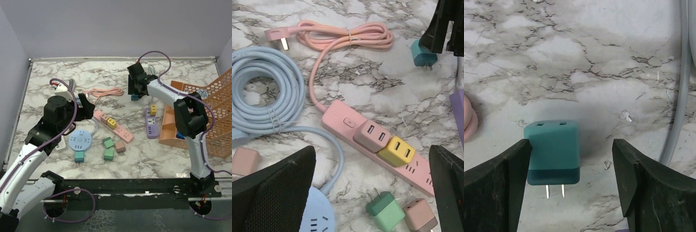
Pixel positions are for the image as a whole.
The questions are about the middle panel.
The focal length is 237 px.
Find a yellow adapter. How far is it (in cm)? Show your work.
Pixel: (397, 151)
Edge pixels: (386, 145), (409, 162)
Span in the image = √((409 − 386)² + (162 − 145)²) = 29 px
Physical span ≈ 4.0 cm
Distance from the camera = focal length × physical span ÷ span in the image = 237 × 4.0 ÷ 29 = 32.7 cm
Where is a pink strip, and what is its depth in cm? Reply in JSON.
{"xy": [340, 115], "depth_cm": 35.4}
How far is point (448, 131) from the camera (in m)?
0.46
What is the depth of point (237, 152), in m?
0.28
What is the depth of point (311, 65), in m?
0.39
